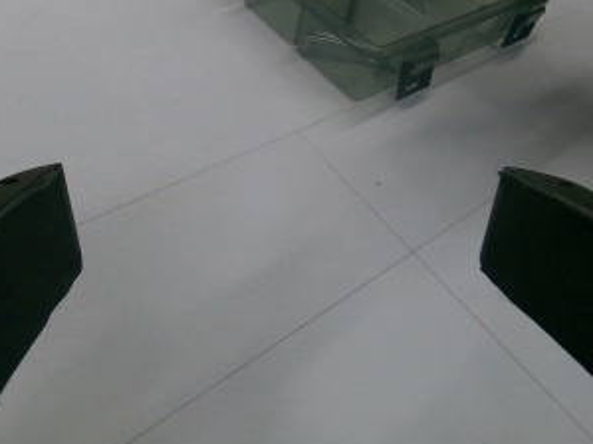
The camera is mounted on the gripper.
Question: Tell me how far into the scene the box at pixel [387, 26] sits, measured from the camera.
Answer: 11.1 inches from the camera.

Question: Is it the spot at pixel [133, 56] or the spot at pixel [316, 274] that's closer to the camera?
Answer: I'd say the spot at pixel [316, 274].

Question: Is the spot at pixel [44, 155] or the spot at pixel [389, 437] the nearer one?
Answer: The spot at pixel [389, 437].

